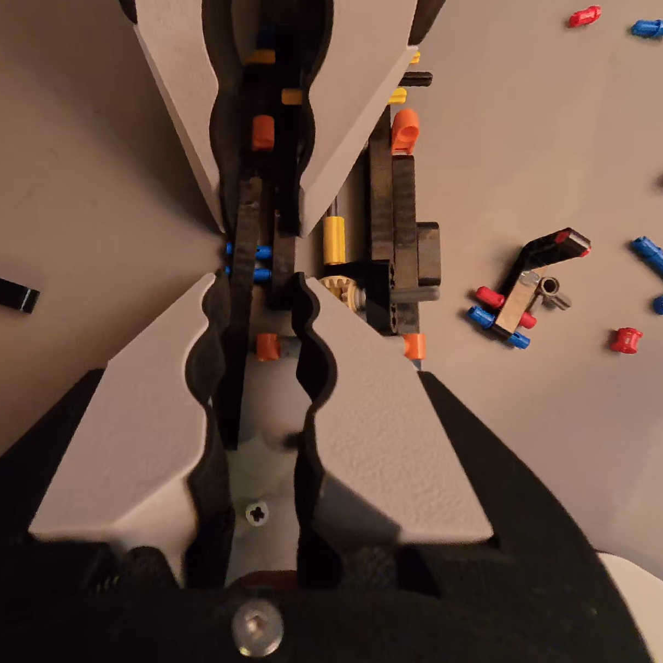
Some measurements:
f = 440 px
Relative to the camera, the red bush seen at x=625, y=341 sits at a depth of 0.18 m.
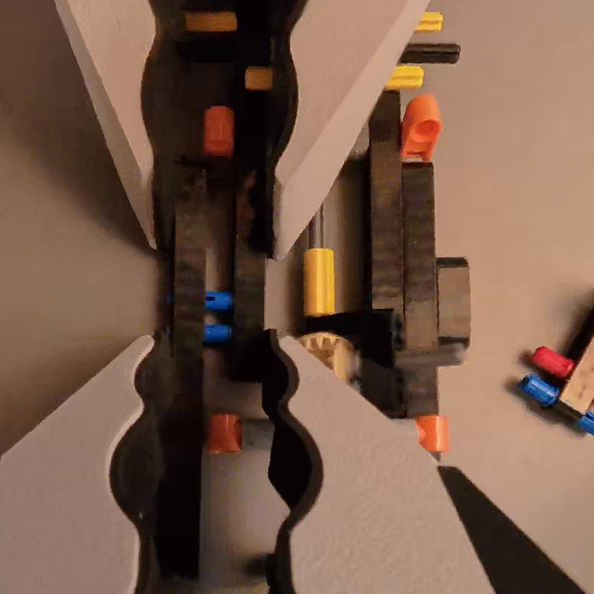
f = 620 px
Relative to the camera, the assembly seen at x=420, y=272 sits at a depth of 0.16 m.
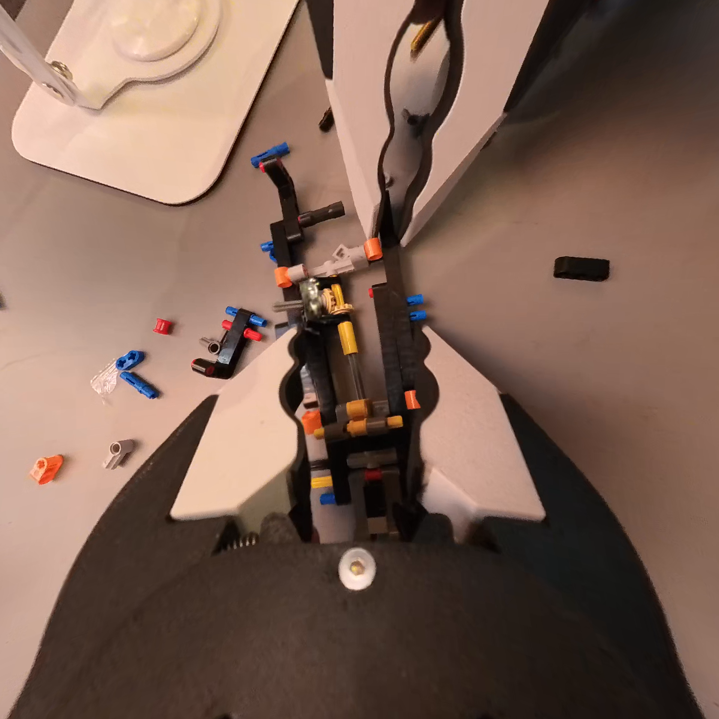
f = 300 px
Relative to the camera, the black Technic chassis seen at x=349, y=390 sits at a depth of 0.16 m.
